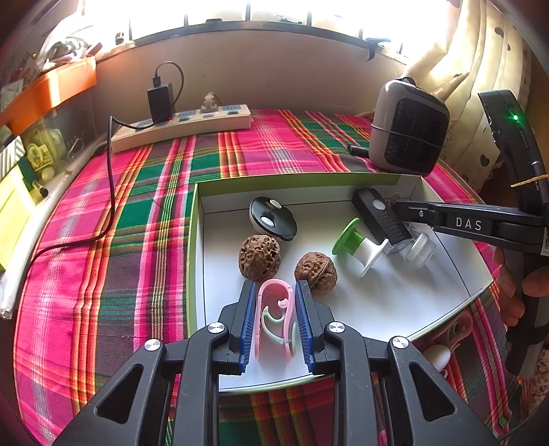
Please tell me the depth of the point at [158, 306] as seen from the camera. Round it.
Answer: I'd say 12 cm.
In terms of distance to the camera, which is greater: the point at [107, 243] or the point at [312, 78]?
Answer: The point at [312, 78].
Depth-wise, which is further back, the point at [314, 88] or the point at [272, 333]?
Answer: The point at [314, 88] is the more distant one.
